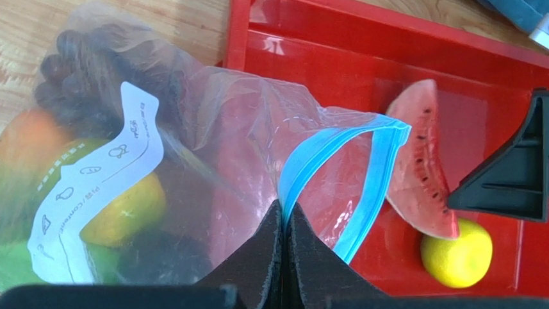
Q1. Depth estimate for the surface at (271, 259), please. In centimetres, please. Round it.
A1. 9 cm

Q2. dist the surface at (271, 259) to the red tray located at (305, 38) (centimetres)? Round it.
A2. 33 cm

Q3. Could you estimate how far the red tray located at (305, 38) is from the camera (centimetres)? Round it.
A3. 40 cm

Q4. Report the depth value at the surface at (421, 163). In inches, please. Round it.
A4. 15 in

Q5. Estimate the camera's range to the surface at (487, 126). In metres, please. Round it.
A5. 0.50 m

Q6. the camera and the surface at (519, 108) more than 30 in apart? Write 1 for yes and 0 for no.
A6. 0

